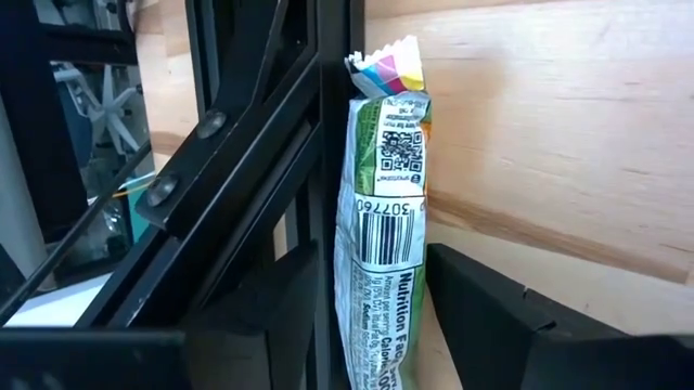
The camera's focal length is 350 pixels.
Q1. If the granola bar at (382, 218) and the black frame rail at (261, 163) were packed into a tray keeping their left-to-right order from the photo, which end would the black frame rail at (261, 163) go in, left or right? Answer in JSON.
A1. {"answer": "left"}

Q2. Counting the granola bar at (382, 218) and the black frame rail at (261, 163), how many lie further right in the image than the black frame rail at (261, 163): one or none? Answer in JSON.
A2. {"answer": "one"}

